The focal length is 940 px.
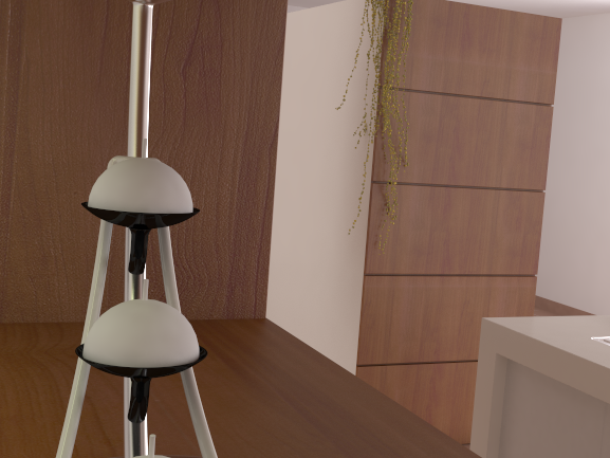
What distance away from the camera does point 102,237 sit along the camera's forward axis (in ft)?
1.20

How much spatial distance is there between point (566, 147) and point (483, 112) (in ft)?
12.7

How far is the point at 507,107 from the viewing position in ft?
13.7

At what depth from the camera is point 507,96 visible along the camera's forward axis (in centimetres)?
417

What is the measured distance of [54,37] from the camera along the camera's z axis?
644 mm

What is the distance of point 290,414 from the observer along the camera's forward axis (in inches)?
19.3

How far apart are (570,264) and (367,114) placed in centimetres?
416

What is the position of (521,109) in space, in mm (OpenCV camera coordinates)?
(987, -545, 4203)

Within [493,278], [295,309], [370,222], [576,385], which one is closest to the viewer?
[576,385]

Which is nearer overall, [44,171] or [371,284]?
[44,171]

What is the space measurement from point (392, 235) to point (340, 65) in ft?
2.82

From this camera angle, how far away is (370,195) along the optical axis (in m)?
4.00

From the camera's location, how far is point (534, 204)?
169 inches

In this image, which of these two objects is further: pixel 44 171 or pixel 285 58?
pixel 285 58

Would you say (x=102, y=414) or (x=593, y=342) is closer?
(x=102, y=414)

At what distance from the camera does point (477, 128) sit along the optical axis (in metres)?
4.13

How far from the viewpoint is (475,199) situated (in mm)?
4174

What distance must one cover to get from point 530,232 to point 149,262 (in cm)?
380

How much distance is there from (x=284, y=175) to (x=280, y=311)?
719mm

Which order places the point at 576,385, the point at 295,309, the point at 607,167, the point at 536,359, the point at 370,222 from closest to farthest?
the point at 576,385 < the point at 536,359 < the point at 370,222 < the point at 295,309 < the point at 607,167

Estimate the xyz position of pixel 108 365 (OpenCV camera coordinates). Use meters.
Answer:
(-0.06, 0.04, 0.30)

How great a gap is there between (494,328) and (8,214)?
2678 mm

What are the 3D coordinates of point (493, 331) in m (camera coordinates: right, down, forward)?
(0.64, 0.35, 3.17)
